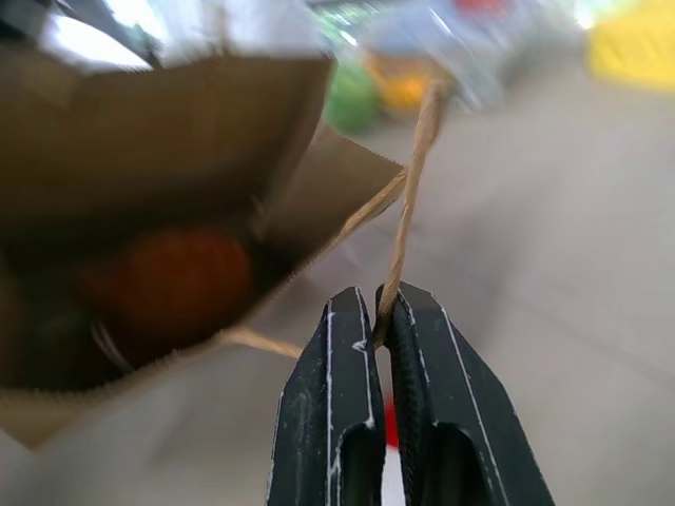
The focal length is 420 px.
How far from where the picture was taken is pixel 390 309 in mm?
84

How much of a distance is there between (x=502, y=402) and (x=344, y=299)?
0.110ft

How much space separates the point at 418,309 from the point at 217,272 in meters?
0.173

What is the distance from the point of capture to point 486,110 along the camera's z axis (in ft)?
1.331

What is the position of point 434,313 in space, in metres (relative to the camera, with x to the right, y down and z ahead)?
(0.019, 0.011, 0.077)

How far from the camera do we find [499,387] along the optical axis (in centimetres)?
6.5

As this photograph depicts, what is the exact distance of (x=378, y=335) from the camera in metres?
0.085

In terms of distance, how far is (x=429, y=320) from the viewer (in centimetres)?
7.5

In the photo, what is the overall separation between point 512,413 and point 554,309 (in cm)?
19.0

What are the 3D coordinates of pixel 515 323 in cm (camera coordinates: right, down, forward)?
(10.2, 3.9, 22.9)

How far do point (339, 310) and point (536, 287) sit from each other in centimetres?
20.0

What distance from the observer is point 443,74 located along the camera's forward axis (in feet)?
1.263

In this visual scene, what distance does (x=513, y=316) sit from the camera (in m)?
0.233

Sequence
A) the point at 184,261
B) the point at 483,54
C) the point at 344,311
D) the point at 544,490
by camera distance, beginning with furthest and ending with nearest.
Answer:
the point at 483,54 > the point at 184,261 > the point at 344,311 > the point at 544,490

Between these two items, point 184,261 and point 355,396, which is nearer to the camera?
point 355,396

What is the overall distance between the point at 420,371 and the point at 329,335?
0.016 m

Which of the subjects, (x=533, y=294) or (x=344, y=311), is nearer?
(x=344, y=311)

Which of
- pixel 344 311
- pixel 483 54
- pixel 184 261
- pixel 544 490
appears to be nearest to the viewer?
pixel 544 490

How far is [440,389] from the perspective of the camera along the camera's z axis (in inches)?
2.46

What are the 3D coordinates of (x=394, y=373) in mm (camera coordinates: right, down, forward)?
(12, 23, 77)

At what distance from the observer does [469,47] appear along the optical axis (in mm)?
371
